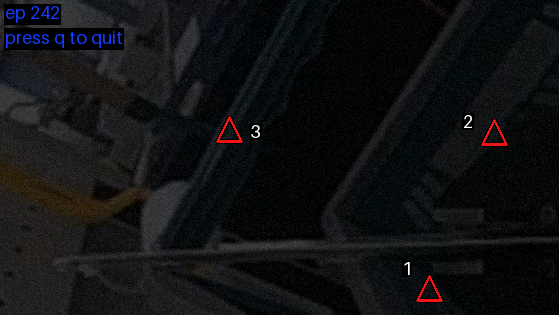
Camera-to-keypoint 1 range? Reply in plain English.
Seen from the camera, keypoint 1 lies at a depth of 36 cm.
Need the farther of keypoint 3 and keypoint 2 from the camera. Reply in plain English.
Checking keypoint 3 against keypoint 2, the farther from the camera turns out to be keypoint 2.
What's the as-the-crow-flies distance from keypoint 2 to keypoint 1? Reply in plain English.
The 3D distance between keypoint 2 and keypoint 1 comes to 9 cm.
